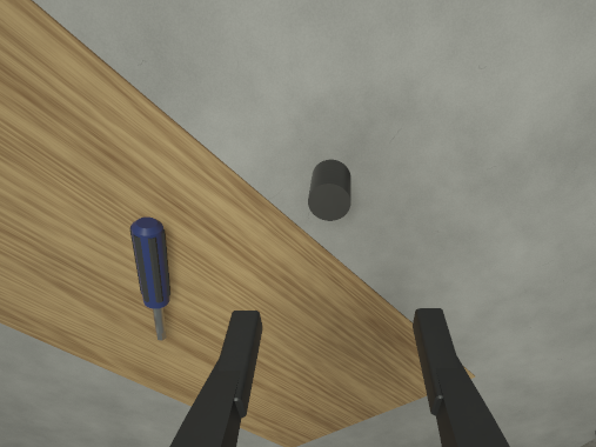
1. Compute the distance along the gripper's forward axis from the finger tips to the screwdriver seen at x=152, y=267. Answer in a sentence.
Only counting the approach direction, the screwdriver seen at x=152, y=267 is forward of the fingertip plane by 9.6 centimetres.
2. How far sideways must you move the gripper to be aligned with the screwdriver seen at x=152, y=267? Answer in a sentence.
The TCP must translate sideways to align with the screwdriver seen at x=152, y=267, by 11.7 centimetres left.
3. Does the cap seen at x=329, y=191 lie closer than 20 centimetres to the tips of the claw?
Yes.
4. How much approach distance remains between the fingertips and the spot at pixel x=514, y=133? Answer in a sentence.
For the fingertips to be even with the spot at pixel x=514, y=133, the arm must advance 10.5 centimetres.
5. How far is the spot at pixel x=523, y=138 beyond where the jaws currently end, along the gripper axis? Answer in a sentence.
In the gripper's forward direction, the gap from the tips to the spot at pixel x=523, y=138 measures 10.5 centimetres.
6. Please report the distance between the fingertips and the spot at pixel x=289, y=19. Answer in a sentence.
Measured from the fingertips, the spot at pixel x=289, y=19 is 13.1 centimetres away.
